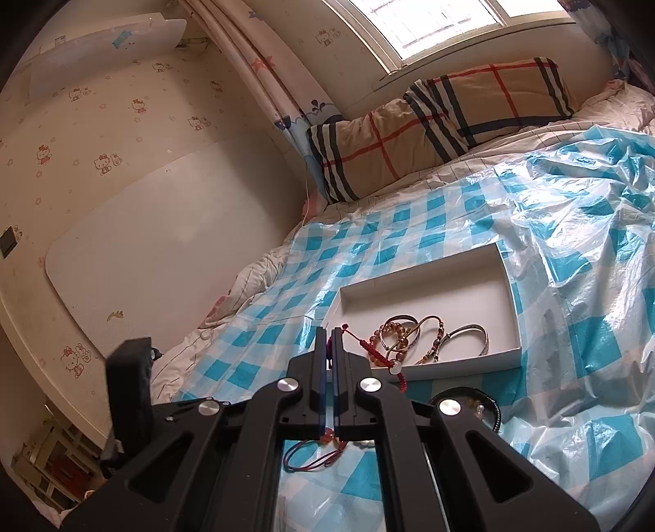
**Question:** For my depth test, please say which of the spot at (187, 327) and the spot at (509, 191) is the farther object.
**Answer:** the spot at (187, 327)

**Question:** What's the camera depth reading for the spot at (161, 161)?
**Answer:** about 82.1 centimetres

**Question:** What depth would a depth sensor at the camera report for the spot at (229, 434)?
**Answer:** about 6.2 centimetres

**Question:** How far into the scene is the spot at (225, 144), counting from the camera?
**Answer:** about 108.4 centimetres

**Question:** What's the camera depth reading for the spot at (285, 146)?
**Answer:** about 131.8 centimetres

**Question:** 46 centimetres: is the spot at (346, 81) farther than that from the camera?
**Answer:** yes

